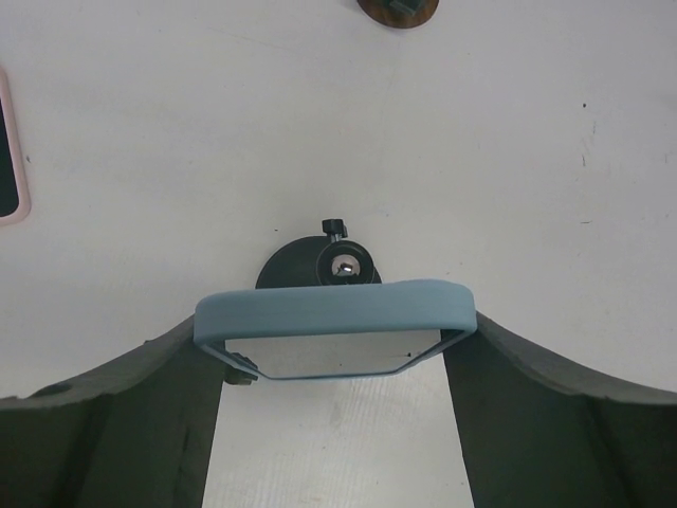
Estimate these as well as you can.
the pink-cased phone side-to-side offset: Left: 26.1 centimeters
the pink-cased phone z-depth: 33.5 centimeters
